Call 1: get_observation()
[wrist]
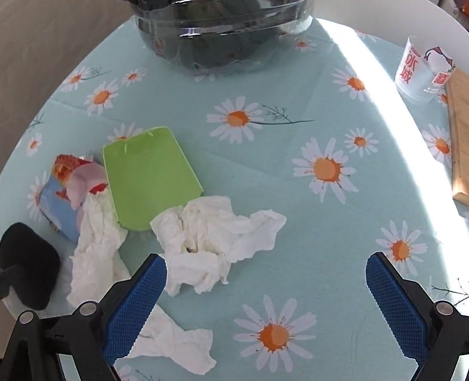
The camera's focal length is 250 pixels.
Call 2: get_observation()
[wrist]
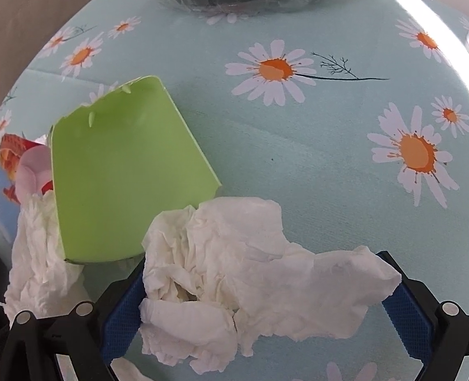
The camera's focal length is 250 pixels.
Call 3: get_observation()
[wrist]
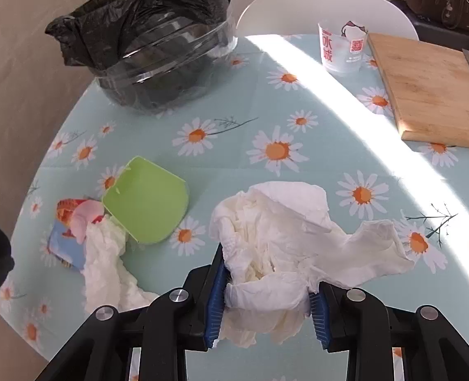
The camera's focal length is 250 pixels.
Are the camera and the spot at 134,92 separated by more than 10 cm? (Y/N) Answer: Y.
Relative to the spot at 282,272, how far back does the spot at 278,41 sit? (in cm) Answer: 30.2 cm.
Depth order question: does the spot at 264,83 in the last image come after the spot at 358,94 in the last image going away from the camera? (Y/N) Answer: Y.
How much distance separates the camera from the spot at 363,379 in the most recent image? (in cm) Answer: 4.1 cm.
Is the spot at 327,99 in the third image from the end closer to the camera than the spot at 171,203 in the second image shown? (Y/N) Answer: N.
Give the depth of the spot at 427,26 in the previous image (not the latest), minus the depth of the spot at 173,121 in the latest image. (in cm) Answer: -18.2 cm.
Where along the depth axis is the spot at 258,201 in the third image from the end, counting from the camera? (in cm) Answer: 22.0 cm.
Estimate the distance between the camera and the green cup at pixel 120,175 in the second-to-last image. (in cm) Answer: 11.9 cm.
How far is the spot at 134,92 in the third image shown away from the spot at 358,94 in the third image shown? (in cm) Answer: 29.7 cm.
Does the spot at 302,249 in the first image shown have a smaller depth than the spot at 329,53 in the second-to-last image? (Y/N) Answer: N.
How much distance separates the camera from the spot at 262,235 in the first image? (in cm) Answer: 16.2 cm.
